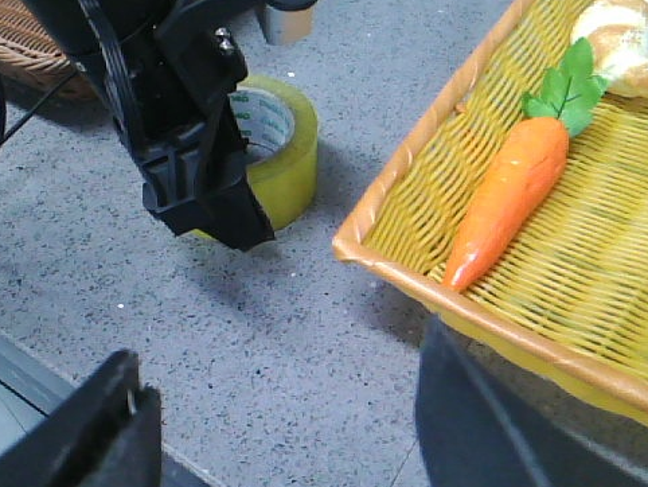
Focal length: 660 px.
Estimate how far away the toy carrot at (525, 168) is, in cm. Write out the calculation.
Real span: about 3.7 cm
Endpoints: (497, 153), (554, 183)
Span in pixels = sqrt((554 - 497)^2 + (183 - 153)^2) = 64 px
Depth = focal length * real span / span in pixels = 660 * 3.7 / 64 = 38.2 cm
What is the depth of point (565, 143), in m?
0.400
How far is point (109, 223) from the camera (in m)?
0.426
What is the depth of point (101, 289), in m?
0.391
